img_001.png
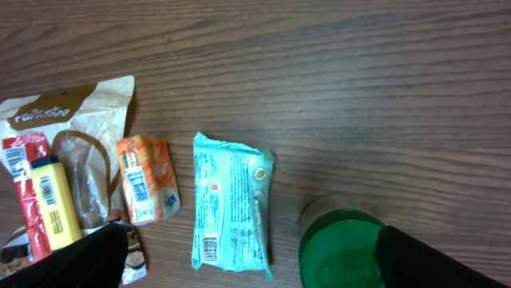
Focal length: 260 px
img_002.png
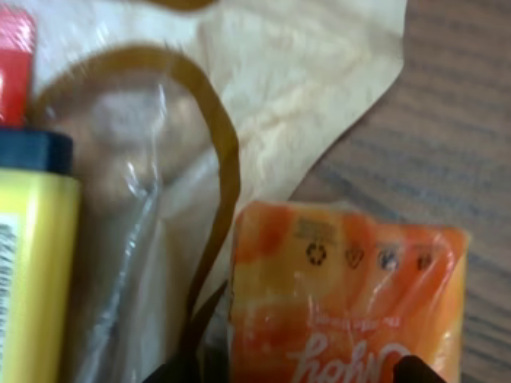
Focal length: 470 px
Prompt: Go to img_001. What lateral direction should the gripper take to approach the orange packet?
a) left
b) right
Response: a)

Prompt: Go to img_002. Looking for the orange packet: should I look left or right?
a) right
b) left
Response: a)

